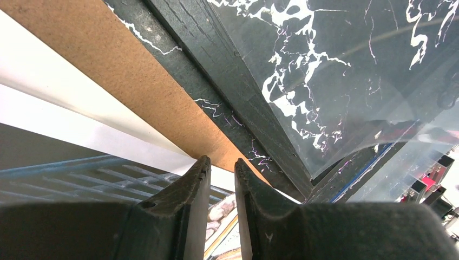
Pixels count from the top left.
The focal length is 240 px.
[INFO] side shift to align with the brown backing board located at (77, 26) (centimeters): 5.3 left
